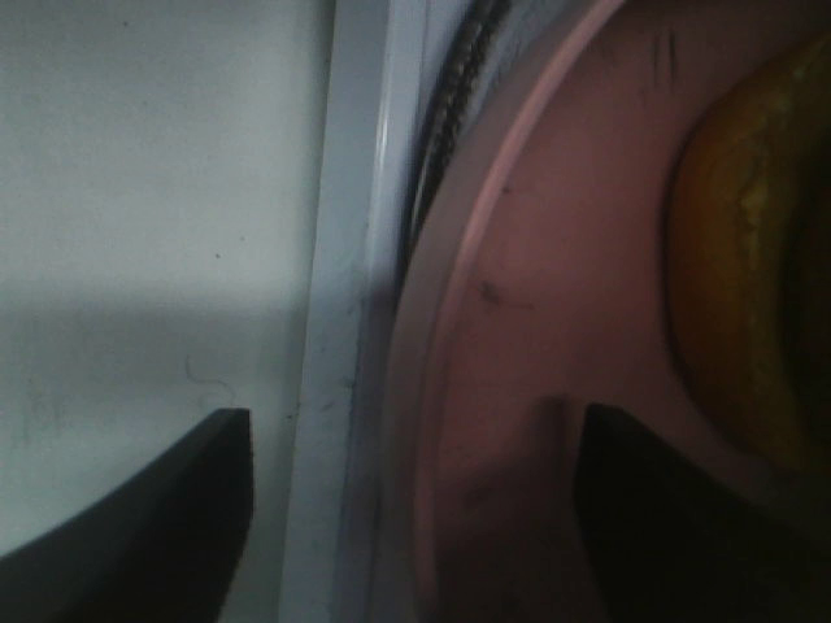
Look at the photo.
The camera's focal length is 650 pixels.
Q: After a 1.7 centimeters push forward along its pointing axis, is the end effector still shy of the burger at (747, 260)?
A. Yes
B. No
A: A
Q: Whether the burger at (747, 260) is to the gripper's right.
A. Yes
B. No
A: A
